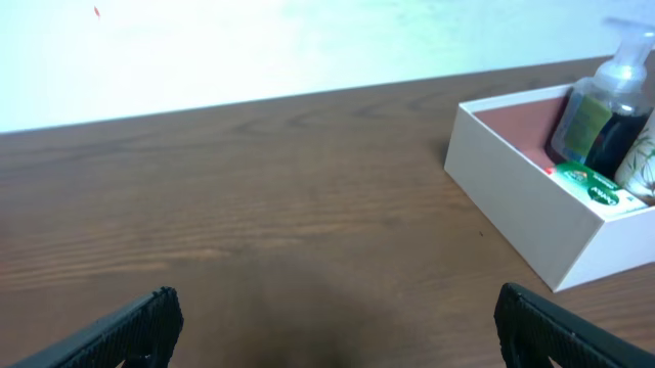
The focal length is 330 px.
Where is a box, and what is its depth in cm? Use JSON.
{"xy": [578, 245], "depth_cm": 25.6}
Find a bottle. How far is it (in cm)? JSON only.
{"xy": [608, 110], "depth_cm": 34.6}
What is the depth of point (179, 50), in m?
0.512
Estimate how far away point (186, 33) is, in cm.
49.9
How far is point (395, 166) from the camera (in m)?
0.438
